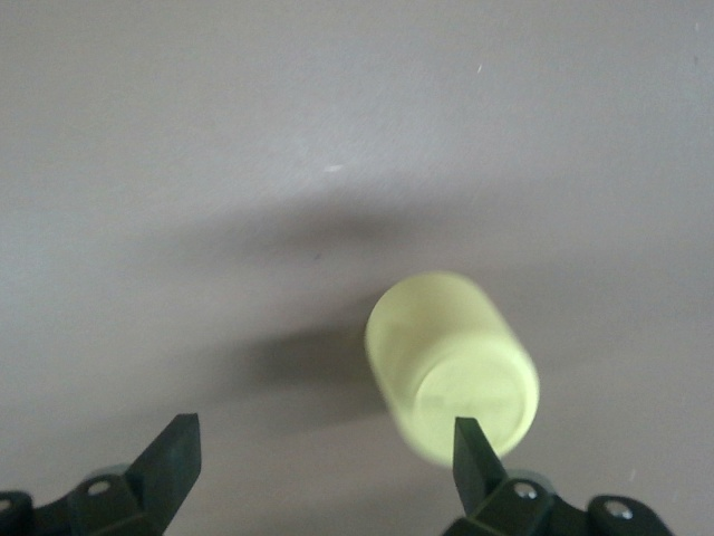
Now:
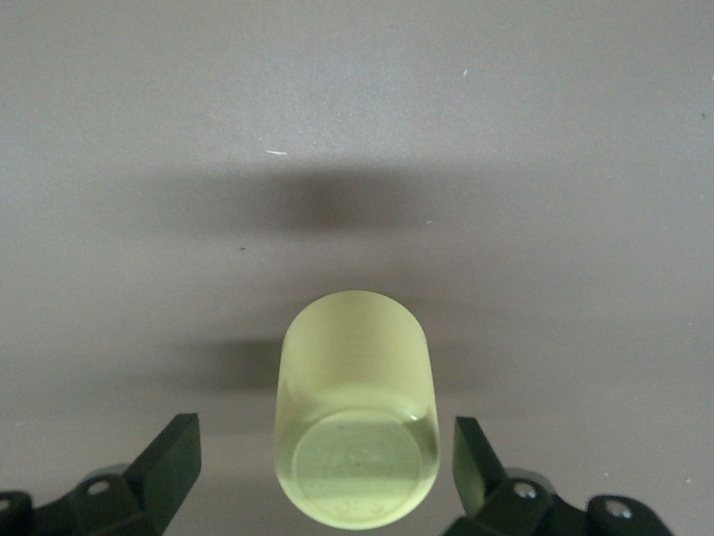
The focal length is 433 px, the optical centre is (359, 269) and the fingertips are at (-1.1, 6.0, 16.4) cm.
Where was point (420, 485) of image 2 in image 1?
[524, 417]
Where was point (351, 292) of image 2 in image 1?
[418, 276]
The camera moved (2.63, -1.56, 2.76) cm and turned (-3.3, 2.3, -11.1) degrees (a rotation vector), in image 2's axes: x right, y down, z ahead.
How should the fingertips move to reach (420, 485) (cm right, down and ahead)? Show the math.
In image 1: (524, 417)
Lens distortion: small
Without the rotation = (524, 417) rotated by (3.3, -2.3, 11.1) degrees = (474, 414)
Parallax in y = 414 − 485 = -71 px
Pixels from centre = 414 − 269 = 145 px
Depth = (focal length × move down − pixels from centre × move ahead) ÷ parallax = (433 × (-1.56) − 145 × 2.76) ÷ (-71) = (-675.48 − 400.2) ÷ (-71) = -1075.68 ÷ (-71) = 15.2 cm
Right of the camera = (x − centre x) × depth ÷ focal length = (420 − 359) × 15.2 ÷ 433 = 2.1 cm
Down from the camera = (y − centre y) × depth ÷ focal length = (485 − 269) × 15.2 ÷ 433 = 7.6 cm
Offset = (right, down, depth) − fingertips = (2.1, 7.6, 15.2) − (-1.1, 6.0, 16.4) = (3.2, 1.6, -1.2) cm
Is that point where the fingertips would close? maybe
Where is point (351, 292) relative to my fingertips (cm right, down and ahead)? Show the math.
In image 1: (418, 276)
Lens distortion: small
Without the rotation = (418, 276) rotated by (3.3, -2.3, 11.1) degrees = (400, 261)
Parallax in x = 400 − 351 = 49 px
Pixels from centre = 400 − 359 = 41 px
Depth = (focal length × move right − pixels from centre × move ahead) ÷ parallax = (433 × 2.63 − 41 × 2.76) ÷ 49 = (1138.79 − 113.16) ÷ 49 = 1025.63 ÷ 49 = 20.9 cm
Right of the camera = (x − centre x) × depth ÷ focal length = (351 − 359) × 20.9 ÷ 433 = -0.4 cm
Down from the camera = (y − centre y) × depth ÷ focal length = (292 − 269) × 20.9 ÷ 433 = 1.1 cm
Offset = (right, down, depth) − fingertips = (-0.4, 1.1, 20.9) − (-1.1, 6.0, 16.4) = (0.7, -4.9, 4.5) cm
Is that point where the fingertips would close? no
